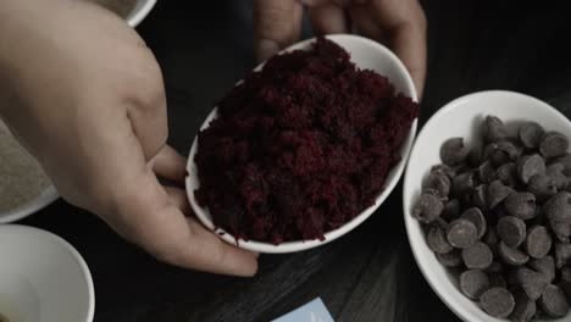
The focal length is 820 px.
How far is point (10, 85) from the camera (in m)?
0.25
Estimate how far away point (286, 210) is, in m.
0.32
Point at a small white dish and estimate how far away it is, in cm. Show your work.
Position in the image: (364, 61)
Opposite edges: (232, 242), (398, 59)
Size in pixels = √((398 − 232)² + (242 − 59)²) = 247 px
Physical size ≈ 11.0 cm
Depth = focal length × physical size ÷ size in pixels = 820 × 11.0 ÷ 247 = 36.5 cm
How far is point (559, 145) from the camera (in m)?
0.34
